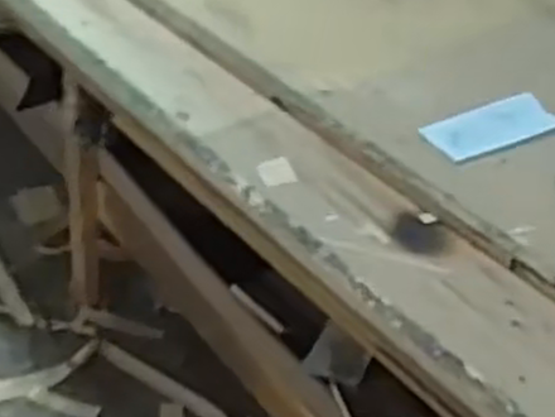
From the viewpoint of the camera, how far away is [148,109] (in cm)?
145.3

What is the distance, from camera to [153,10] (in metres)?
1.693

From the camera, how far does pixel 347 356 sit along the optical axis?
4.791 ft

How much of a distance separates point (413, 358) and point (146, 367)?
49.09 inches

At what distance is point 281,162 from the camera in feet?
4.472

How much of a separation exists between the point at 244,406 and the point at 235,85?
0.809 meters

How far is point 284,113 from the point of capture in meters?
1.444

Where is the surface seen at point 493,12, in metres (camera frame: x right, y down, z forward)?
(0.417, -0.378, 1.782)

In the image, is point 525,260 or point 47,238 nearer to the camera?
point 525,260

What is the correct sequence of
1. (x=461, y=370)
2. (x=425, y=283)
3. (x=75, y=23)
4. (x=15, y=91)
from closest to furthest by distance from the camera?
(x=461, y=370), (x=425, y=283), (x=75, y=23), (x=15, y=91)

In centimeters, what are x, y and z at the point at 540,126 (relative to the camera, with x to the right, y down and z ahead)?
(41.5, -12.8, 146.3)

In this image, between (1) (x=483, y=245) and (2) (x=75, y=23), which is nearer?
(1) (x=483, y=245)

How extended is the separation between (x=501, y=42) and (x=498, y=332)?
0.793 m

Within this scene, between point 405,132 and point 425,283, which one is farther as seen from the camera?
point 405,132

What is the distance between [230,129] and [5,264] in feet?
3.798

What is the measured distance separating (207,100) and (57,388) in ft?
2.949

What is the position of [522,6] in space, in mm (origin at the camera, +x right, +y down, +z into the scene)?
(473, -388, 1778)

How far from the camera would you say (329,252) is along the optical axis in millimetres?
1160

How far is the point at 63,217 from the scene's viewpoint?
2.434 meters

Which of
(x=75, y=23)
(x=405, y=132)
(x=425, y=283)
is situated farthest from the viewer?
(x=75, y=23)

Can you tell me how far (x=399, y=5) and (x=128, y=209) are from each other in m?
0.716

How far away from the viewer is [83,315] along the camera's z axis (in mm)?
2285

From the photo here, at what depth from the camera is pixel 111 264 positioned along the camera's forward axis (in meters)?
2.249
